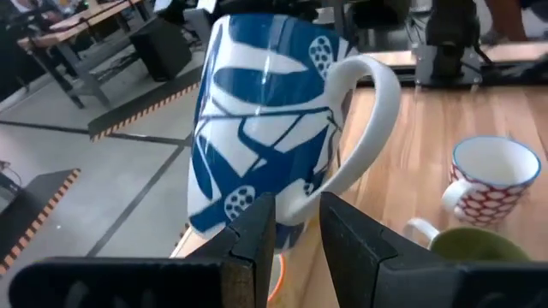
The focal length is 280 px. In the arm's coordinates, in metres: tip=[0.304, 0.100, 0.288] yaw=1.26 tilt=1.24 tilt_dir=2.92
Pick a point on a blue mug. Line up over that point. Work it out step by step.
Blue mug: at (266, 128)
Where the gripper would land: (306, 219)
Gap right in the picture ≈ -0.009 m
Gap up in the picture ≈ 0.023 m
Picture right, in the arm's axes = (cos(yaw), sin(yaw)) = (cos(1.26), sin(1.26)) = (0.306, 0.952)
Picture up, in the arm's axes = (-sin(yaw), cos(yaw)) = (-0.952, 0.306)
Move = gap right × picture right + gap up × picture up = -0.009 × (0.306, 0.952) + 0.023 × (-0.952, 0.306) = (-0.025, -0.002) m
New position = tip + move = (0.304, 0.100) + (-0.025, -0.002) = (0.279, 0.098) m
Distance to move = √((-0.025)² + (-0.002)²) = 0.025 m
Lined up already (within 0.02 m)? 0.025 ≥ 0.02, so no
